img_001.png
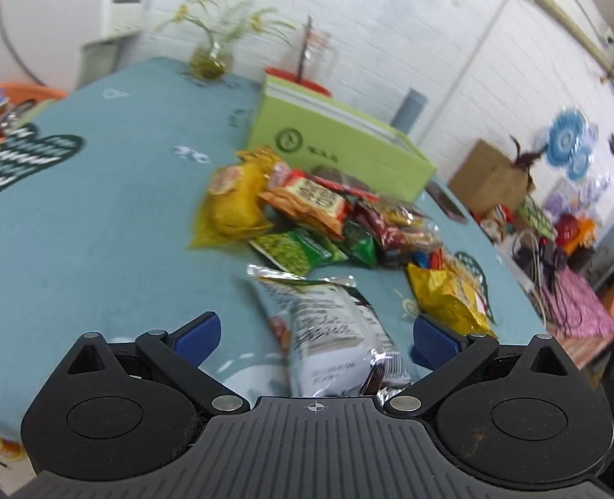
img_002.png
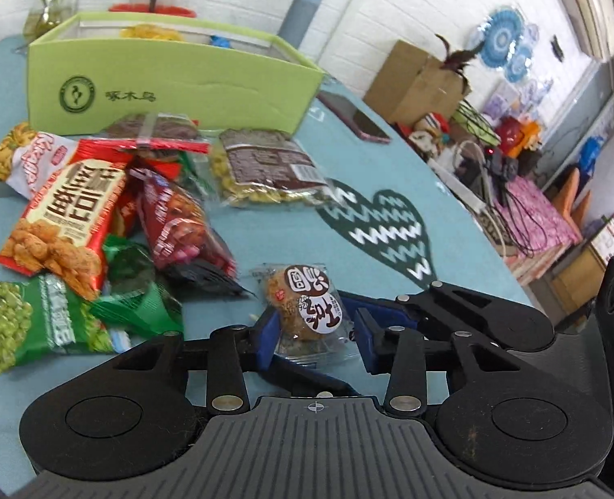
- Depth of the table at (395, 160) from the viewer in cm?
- 42.5 cm
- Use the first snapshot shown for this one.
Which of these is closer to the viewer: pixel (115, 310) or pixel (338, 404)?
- pixel (338, 404)
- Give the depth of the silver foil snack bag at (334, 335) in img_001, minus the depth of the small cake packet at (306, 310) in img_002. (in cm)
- 2.8 cm
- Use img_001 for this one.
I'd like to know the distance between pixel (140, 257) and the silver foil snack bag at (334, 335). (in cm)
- 15.3 cm
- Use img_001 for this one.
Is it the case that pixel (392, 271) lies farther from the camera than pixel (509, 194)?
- no
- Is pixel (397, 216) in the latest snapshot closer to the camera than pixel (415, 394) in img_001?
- no
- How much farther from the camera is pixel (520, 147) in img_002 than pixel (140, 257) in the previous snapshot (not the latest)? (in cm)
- 114.8 cm
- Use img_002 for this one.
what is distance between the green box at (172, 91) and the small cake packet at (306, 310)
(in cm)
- 21.4 cm
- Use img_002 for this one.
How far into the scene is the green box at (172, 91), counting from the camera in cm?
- 21.7 cm
